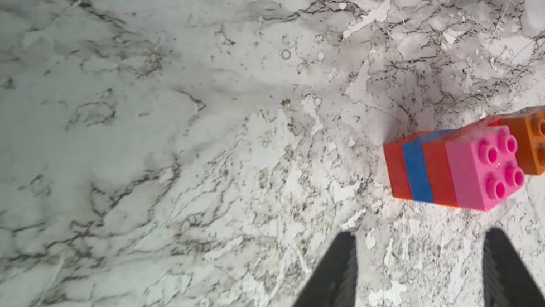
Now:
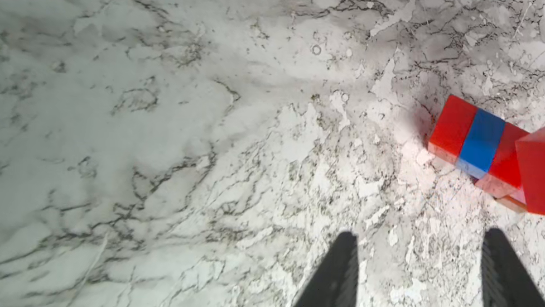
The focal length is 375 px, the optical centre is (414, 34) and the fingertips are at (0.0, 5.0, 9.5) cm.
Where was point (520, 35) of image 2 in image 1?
[500, 31]
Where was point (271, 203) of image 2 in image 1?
[241, 212]
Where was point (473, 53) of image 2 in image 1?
[452, 51]
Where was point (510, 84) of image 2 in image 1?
[491, 80]
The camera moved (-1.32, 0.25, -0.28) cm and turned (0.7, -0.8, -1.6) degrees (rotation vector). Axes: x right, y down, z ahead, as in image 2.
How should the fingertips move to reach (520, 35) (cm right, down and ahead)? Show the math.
Match in image 1: (500, 31)
Lens distortion: small
Corrected for the turn = (500, 31) rotated by (-0.7, 0.8, 1.6) degrees = (506, 38)
Disparity in x = 506 − 520 = -14 px
Pixels from centre = 506 − 414 = 92 px
Depth = (focal length × move right − pixels from centre × move ahead) / disparity = (375 × (-1.32) − 92 × (-0.28)) / (-14) = (-495 − (-25.76)) / (-14) = -469.24 / (-14) = 33.5 cm
Right of the camera = (x − centre x) × depth / focal length = (520 − 414) × 33.5 / 375 = 9.5 cm
Down from the camera = (y − centre y) × depth / focal length = (35 − 34) × 33.5 / 375 = 0.1 cm
From the fingertips = (right, down, depth) − fingertips = (9.5, 0.1, 33.5) − (0.0, 5.0, 9.5) = (9.5, -4.9, 24.0) cm
Would closing now pinch that exact spot? no
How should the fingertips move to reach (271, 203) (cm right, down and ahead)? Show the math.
Match in image 1: (241, 212)
Lens distortion: small
Corrected for the turn = (241, 212) rotated by (-0.7, 0.8, 1.6) degrees = (241, 212)
Disparity in x = 241 − 271 = -30 px
Pixels from centre = 241 − 414 = -173 px
Depth = (focal length × move right − pixels from centre × move ahead) / disparity = (375 × (-1.32) − (-173) × (-0.28)) / (-30) = (-495 − 48.44) / (-30) = -543.44 / (-30) = 18.1 cm
Right of the camera ≈ -6.9 cm
Down from the camera ≈ 7.7 cm
From the fingertips = (right, down, depth) − fingertips = (-6.9, 7.7, 18.1) − (0.0, 5.0, 9.5) = (-6.9, 2.7, 8.6) cm
Would closing now pinch that exact spot? no
